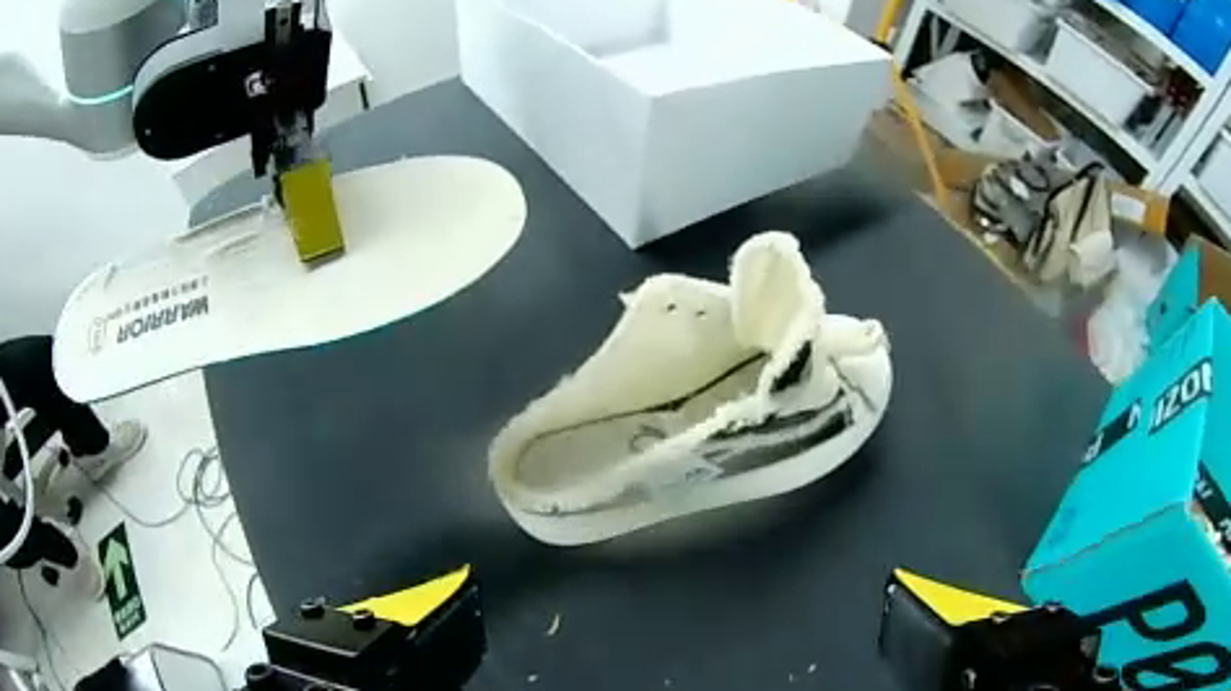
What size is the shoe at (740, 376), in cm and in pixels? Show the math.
Actual span ≈ 23.5 cm
Edges: (492, 476), (876, 322)
Span in the image = √((876 - 492)² + (476 - 322)²) = 414 px
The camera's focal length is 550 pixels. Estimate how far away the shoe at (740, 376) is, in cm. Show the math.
Distance = focal length · actual span / span in the image = 550 · 23.5 / 414 = 31.2 cm
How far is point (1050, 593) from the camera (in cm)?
30.2
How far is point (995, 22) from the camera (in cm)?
146.6
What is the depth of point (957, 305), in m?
0.462
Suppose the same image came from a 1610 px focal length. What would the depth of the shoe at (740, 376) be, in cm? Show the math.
Distance = focal length · actual span / span in the image = 1610 · 23.5 / 414 = 91.4 cm
